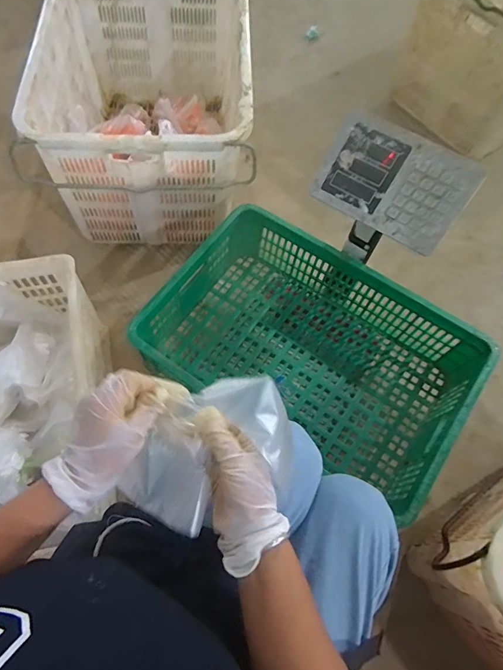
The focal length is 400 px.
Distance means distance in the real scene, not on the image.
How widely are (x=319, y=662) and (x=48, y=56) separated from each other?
119.9cm

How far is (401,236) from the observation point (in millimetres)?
732

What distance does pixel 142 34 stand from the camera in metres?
1.229

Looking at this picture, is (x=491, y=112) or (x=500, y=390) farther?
(x=491, y=112)

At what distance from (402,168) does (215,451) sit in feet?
1.947

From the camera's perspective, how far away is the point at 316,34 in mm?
1651

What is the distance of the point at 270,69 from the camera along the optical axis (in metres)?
1.494

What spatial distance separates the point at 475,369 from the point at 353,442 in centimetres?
26.3

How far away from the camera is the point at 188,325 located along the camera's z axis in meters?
0.938

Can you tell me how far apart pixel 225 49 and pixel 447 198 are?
94.2cm

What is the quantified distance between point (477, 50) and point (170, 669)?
59.22 inches

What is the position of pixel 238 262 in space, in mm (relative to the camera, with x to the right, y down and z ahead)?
(-36, -173, 1003)

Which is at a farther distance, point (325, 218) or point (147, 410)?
point (325, 218)

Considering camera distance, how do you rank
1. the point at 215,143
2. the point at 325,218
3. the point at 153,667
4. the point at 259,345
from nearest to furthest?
the point at 153,667 → the point at 215,143 → the point at 259,345 → the point at 325,218

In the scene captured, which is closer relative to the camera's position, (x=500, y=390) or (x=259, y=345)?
(x=259, y=345)

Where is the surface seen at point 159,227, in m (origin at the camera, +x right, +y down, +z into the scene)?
(-0.245, -0.275, 1.062)

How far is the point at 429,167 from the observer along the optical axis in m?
0.701

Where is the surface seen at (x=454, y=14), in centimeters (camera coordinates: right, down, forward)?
(52.8, -84.1, 118.7)

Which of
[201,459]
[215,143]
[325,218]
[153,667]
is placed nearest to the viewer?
[153,667]

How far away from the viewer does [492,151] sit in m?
1.404

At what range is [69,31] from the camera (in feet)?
3.488

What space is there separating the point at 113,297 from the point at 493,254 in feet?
3.509

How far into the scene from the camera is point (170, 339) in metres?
0.915
